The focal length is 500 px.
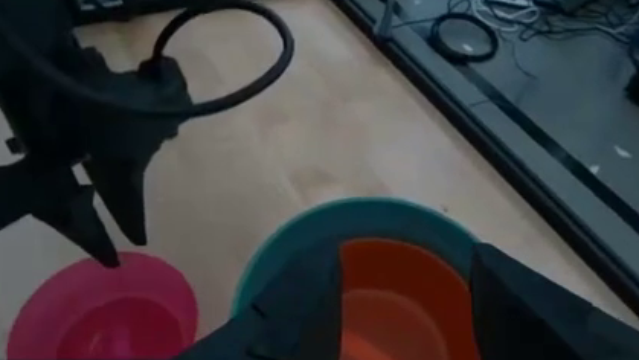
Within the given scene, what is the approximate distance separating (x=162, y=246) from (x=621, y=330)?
1.372 ft

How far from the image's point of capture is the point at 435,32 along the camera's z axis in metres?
2.050

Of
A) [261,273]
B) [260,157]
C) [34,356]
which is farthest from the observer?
[260,157]

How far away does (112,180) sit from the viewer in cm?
36.5

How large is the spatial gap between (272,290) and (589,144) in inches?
72.67

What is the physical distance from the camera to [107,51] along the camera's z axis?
0.615 metres

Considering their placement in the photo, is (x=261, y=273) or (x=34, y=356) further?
(x=34, y=356)

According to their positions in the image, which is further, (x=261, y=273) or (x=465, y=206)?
(x=465, y=206)

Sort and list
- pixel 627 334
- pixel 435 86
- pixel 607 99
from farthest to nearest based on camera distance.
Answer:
pixel 607 99, pixel 435 86, pixel 627 334

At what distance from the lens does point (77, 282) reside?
0.377 metres

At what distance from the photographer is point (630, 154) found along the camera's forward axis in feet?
5.394

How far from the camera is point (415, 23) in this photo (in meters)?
2.130

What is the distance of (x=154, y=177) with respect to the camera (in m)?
0.492

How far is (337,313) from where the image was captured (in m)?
0.094

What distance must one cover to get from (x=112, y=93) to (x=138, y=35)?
1.267ft

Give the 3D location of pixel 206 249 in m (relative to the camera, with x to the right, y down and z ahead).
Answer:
(-0.098, 0.061, 0.444)

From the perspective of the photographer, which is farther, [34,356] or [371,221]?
[34,356]

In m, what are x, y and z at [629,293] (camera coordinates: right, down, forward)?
(0.288, 0.106, 0.443)

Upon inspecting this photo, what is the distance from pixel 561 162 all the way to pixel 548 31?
855 mm

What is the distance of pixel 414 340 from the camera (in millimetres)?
291

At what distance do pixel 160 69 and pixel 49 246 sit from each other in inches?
8.29

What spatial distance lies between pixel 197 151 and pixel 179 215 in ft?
0.272

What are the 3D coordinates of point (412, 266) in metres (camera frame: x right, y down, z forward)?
(0.056, 0.052, 0.298)
